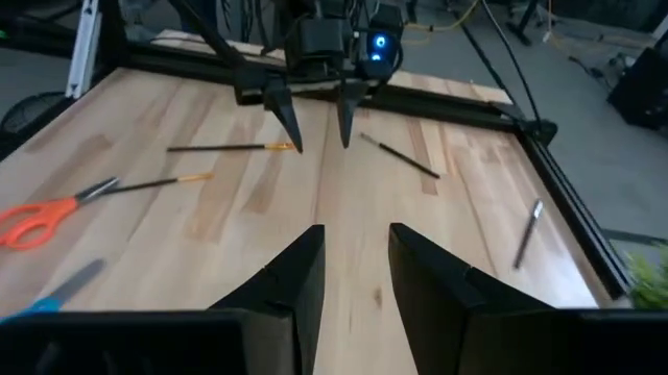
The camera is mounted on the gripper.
Input: Order pixel (666, 221) and pixel (645, 61) by distance to the camera: which is closest? Answer in a sentence.
Output: For pixel (666, 221) versus pixel (645, 61), closer to the camera is pixel (666, 221).
Input: I'd like the distance from the camera to pixel (48, 114). No need to be exact. Answer in a sentence.
Output: The distance from the camera to pixel (48, 114) is 464 mm.
Input: In terms of distance to the camera, which is greater: pixel (162, 155) or pixel (329, 25)? Answer in a sentence.
Output: Of pixel (162, 155) and pixel (329, 25), the one sitting further away is pixel (162, 155).
Input: Let me know the depth of pixel (80, 191). No need to be exact. Answer in a sentence.
Output: Relative to the camera, pixel (80, 191) sits at a depth of 381 mm.
Input: From where this photo was taken, how far away is pixel (582, 46)? No need to be exact. Answer in a sentence.
Output: The distance between the camera and pixel (582, 46) comes out to 4087 mm.
Input: Estimate, in the real 3D scene, the distance from pixel (645, 61) to pixel (80, 191). No need to be exact. Answer in a sentence.
Output: Taking depth into account, pixel (645, 61) and pixel (80, 191) are 3764 mm apart.
Input: How far off is pixel (162, 155) from pixel (582, 46)? No need to be exact. Answer in a sentence.
Output: Taking depth into account, pixel (582, 46) and pixel (162, 155) are 5168 mm apart.
Input: Calculate the distance from pixel (48, 114) to pixel (666, 221). No need to be exact. Answer in a sentence.
Output: Between pixel (48, 114) and pixel (666, 221), the distance is 2668 mm.
